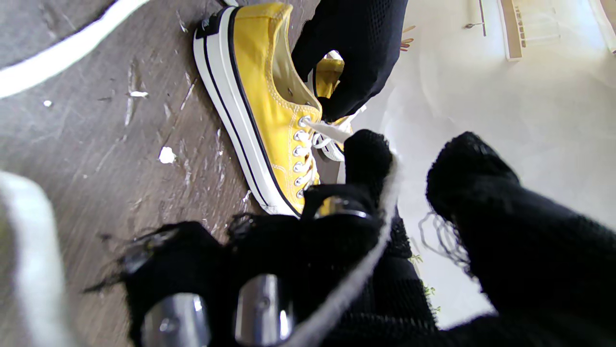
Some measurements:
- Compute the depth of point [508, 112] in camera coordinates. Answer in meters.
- 0.555 m.
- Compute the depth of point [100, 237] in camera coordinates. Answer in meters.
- 0.127 m.
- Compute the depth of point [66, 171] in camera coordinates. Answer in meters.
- 0.112 m.
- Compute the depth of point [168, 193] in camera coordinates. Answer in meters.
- 0.163 m.
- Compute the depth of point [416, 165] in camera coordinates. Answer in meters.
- 0.581 m.
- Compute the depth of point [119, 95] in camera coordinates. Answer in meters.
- 0.133 m.
